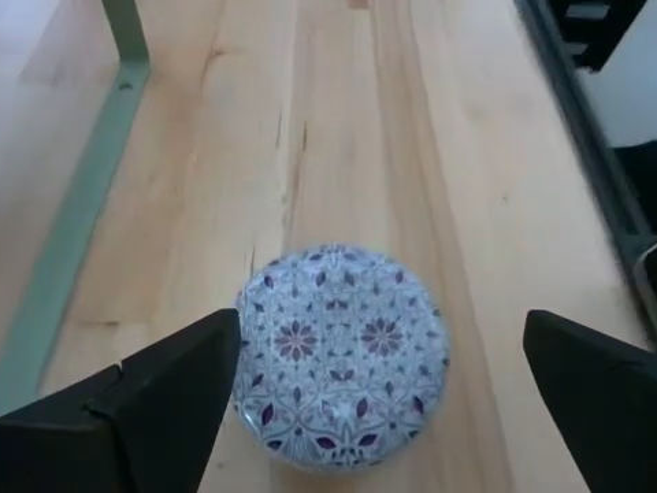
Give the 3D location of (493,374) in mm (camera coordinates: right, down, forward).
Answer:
(60, 46, 157)

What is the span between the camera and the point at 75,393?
0.214 ft

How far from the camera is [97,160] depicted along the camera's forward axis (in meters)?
0.197

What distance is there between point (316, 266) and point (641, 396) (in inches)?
3.21

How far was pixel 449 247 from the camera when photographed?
0.184 meters

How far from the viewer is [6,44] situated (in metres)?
0.235

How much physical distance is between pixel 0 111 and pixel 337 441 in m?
0.216

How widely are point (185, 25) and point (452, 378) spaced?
232 mm

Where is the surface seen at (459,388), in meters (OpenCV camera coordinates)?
(0.046, 0.050, 0.154)

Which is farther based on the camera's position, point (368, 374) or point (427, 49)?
point (427, 49)

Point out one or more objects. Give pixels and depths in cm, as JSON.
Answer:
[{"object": "small round tin", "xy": [341, 359], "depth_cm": 11.3}]

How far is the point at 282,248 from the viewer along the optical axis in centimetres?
18.0

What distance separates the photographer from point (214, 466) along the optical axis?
0.138m

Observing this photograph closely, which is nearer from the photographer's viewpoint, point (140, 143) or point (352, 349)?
point (352, 349)

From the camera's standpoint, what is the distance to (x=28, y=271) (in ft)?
0.552

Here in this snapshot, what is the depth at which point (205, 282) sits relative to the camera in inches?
6.70

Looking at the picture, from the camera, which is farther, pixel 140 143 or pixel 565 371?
pixel 140 143

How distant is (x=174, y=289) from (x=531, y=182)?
0.163 metres
